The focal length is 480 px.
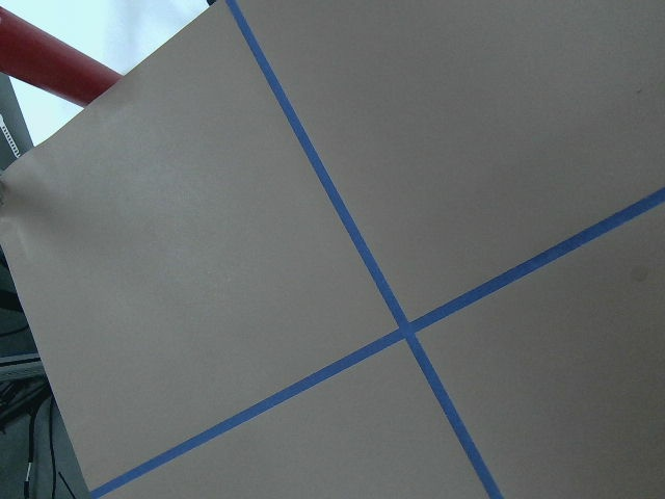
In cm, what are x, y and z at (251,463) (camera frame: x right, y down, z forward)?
(-7.8, 20.2, 46.4)

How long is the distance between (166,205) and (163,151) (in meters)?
0.06

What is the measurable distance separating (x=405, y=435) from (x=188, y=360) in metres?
0.23

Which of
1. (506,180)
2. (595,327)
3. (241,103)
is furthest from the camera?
(241,103)

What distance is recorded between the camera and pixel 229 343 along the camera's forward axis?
48.0 centimetres

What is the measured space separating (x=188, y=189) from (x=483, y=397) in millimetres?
350

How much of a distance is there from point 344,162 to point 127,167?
251 millimetres

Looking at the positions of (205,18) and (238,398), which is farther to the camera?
(205,18)

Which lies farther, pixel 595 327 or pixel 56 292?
pixel 56 292

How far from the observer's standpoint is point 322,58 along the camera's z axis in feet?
1.54

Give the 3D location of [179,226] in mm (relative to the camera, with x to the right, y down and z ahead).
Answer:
(-161, -28, 508)

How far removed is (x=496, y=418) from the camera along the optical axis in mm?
399

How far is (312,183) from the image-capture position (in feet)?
1.52

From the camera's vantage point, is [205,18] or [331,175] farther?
[205,18]

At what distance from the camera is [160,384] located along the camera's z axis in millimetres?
502

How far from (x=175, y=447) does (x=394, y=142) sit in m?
0.37

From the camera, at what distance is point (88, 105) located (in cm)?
55.9

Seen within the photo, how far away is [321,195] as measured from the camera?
461 millimetres

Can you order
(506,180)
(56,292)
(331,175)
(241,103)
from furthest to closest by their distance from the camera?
1. (56,292)
2. (241,103)
3. (331,175)
4. (506,180)

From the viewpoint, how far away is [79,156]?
55.7 cm

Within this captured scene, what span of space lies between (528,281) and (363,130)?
0.20 metres

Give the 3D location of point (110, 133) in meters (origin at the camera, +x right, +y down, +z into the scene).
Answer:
(-0.251, -0.134, 0.545)

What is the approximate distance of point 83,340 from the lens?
537 mm
